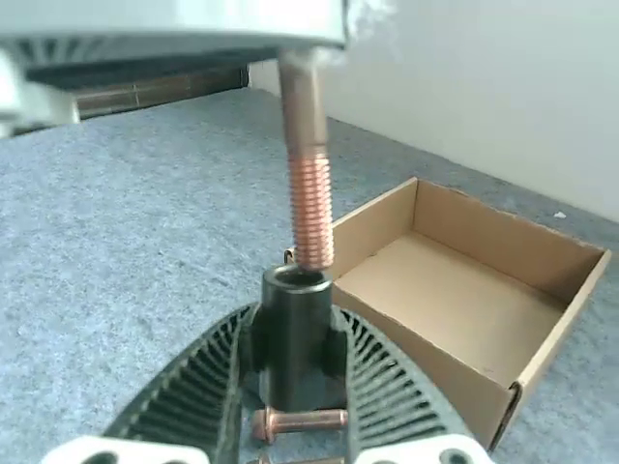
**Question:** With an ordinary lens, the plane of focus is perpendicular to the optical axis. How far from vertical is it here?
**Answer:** 33 degrees.

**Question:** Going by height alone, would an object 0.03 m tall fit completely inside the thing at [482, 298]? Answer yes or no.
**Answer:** Yes.

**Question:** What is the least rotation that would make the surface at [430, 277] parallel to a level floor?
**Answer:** 1 degree.

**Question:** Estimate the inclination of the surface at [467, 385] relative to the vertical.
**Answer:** 1 degree.

